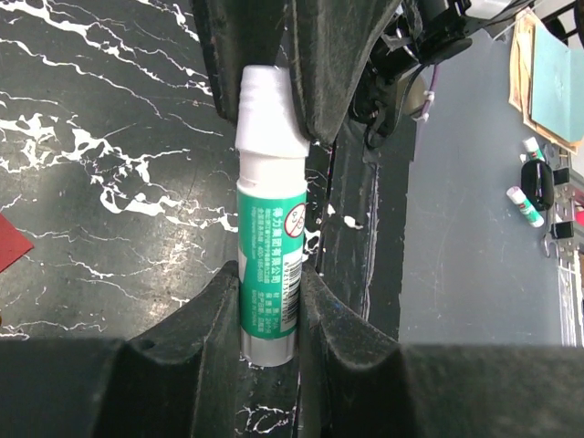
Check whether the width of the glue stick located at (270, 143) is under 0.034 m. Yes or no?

yes

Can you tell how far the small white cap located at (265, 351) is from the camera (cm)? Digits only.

12.4

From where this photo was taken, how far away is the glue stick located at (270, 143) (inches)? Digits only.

3.8

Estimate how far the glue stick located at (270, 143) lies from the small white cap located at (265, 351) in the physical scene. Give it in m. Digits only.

0.066

